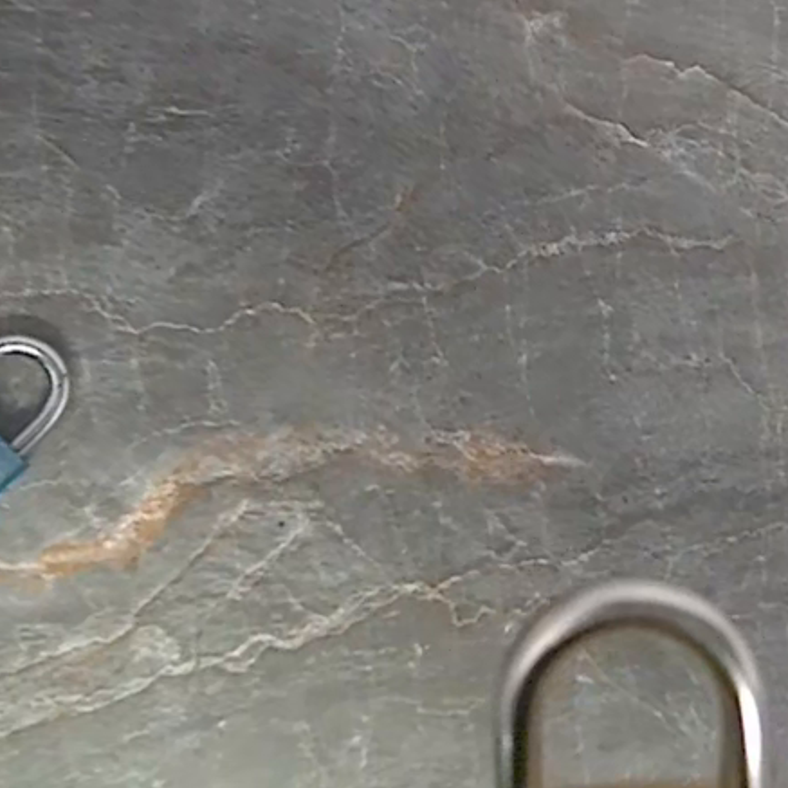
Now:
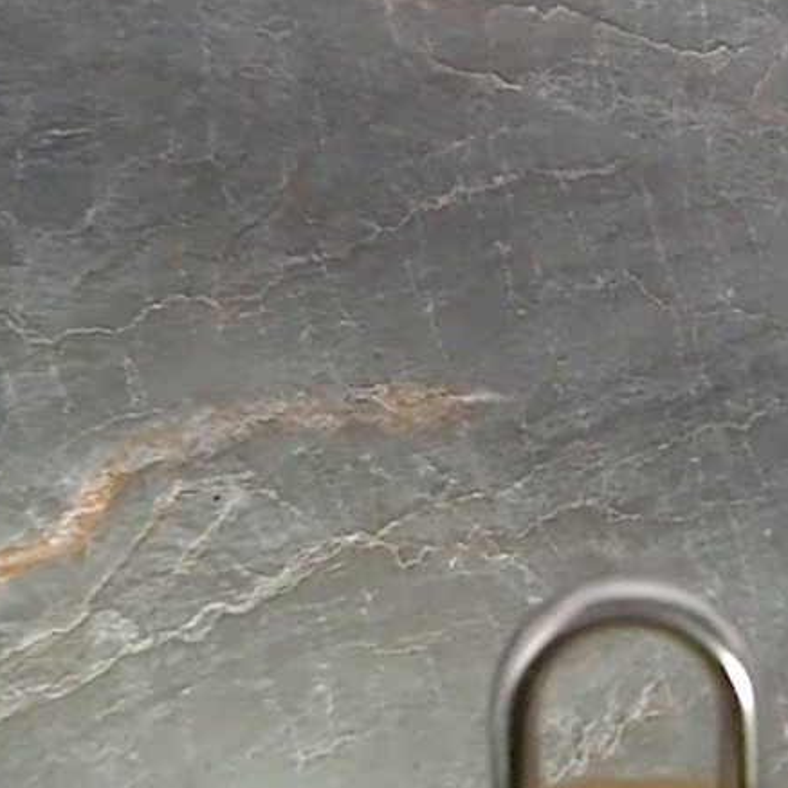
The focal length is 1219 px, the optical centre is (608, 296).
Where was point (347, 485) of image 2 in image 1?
[413, 532]
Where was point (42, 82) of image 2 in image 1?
[166, 53]
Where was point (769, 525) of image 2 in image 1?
out of view
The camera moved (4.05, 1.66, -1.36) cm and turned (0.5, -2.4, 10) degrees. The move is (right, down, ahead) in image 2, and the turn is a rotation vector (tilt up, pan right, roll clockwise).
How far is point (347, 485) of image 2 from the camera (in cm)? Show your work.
Match in image 1: (413, 532)
Lens distortion: small, but non-square pixels can throw off triangulation
Estimated depth ≈ 29.8 cm
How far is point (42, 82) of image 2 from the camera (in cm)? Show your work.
Match in image 1: (166, 53)
Lens distortion: small, but non-square pixels can throw off triangulation
Estimated depth ≈ 28.9 cm
